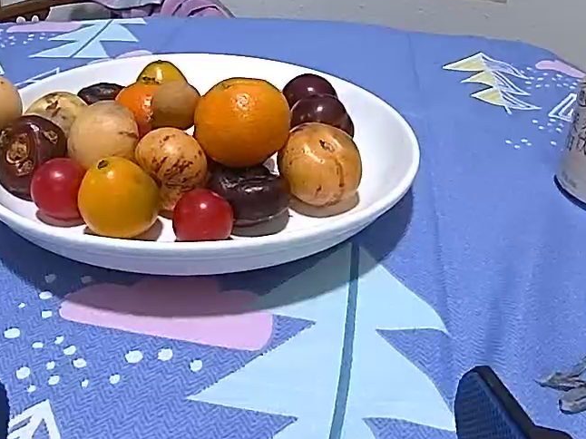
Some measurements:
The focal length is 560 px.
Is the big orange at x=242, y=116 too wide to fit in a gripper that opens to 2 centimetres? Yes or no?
Yes
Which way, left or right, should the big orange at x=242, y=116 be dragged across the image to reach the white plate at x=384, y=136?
right
